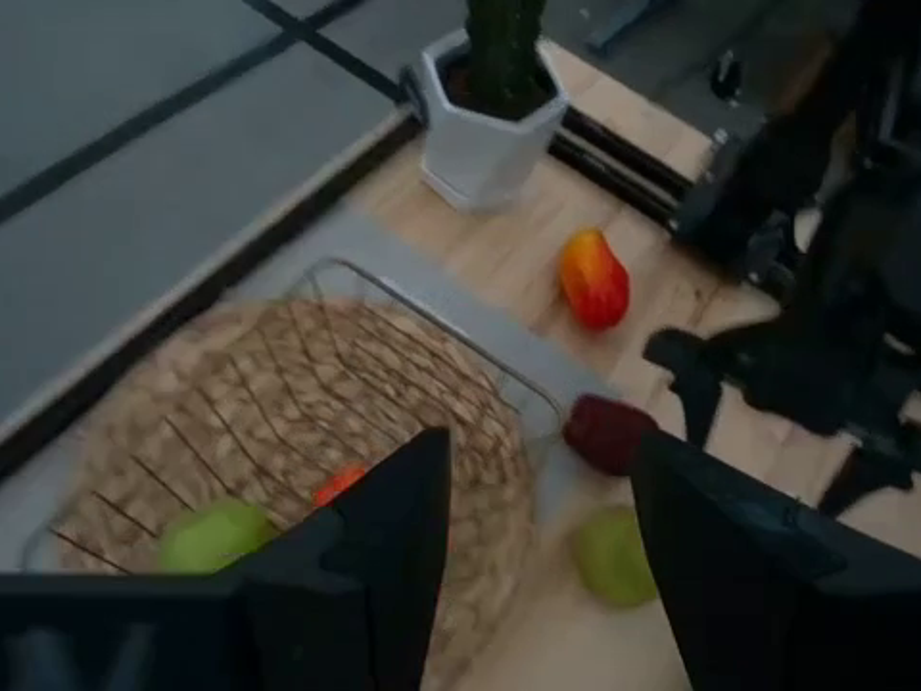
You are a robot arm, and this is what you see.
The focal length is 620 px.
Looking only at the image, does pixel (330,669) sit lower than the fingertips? Yes
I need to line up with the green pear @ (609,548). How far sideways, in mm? Right 82 mm
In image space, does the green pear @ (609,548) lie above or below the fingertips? Below
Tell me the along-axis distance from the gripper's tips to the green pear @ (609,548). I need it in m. 0.312 m
